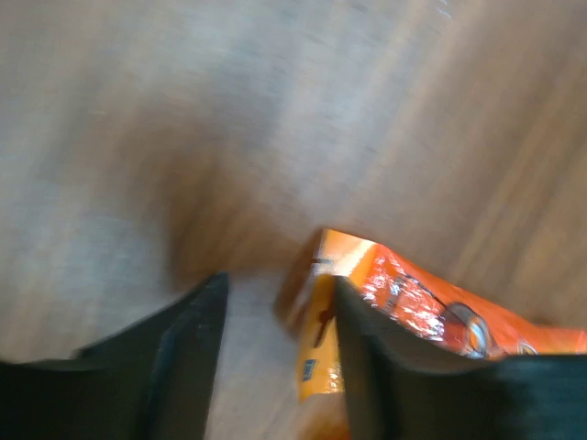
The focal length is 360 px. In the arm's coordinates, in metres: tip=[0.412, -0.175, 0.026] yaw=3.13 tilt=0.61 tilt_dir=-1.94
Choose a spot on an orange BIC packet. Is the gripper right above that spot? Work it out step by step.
Orange BIC packet: at (441, 312)
Spot straight below the gripper: (274, 271)
Error right in the picture ≈ 0.070 m
Error up in the picture ≈ -0.017 m
Picture right, in the arm's axes = (cos(yaw), sin(yaw)) = (cos(3.13), sin(3.13)) = (-1.000, 0.012)
Picture up, in the arm's axes = (-sin(yaw), cos(yaw)) = (-0.012, -1.000)
Move = error right * picture right + error up * picture up = 0.070 * (-1.000, 0.012) + (-0.017) * (-0.012, -1.000) = (-0.070, 0.018) m
Target = tip + move = (0.412, -0.175) + (-0.070, 0.018) = (0.342, -0.157) m
Distance to move = sqrt((-0.070)^2 + 0.018^2) = 0.072 m
Lined up (within 0.02 m)? 0.072 >= 0.02, so no
